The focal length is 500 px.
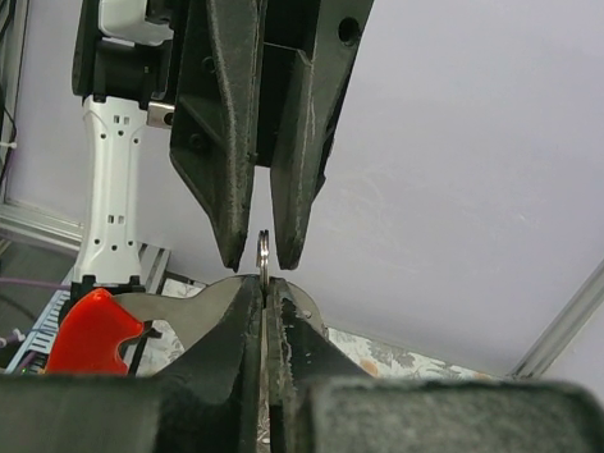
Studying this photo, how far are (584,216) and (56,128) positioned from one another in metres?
0.858

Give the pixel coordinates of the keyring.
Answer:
[262,248]

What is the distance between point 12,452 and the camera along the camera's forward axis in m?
0.030

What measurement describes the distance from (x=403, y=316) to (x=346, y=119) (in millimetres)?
393

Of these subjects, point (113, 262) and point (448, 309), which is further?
point (448, 309)

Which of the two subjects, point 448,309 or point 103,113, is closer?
point 103,113

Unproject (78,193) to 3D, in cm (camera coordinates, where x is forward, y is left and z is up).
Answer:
(79.6, 36.5, 5.3)

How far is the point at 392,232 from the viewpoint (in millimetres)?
856

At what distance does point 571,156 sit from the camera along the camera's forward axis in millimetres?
803

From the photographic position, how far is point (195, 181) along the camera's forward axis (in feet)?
0.601

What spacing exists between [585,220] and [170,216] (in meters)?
0.690

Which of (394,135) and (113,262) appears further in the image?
(394,135)

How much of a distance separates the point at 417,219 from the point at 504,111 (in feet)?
0.690

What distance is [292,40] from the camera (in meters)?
0.180

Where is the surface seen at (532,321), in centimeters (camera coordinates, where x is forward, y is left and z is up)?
(95.6, -42.8, -17.7)

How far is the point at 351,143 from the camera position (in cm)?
78.0

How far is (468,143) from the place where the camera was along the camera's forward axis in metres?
0.787

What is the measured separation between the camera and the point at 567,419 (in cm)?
3.4
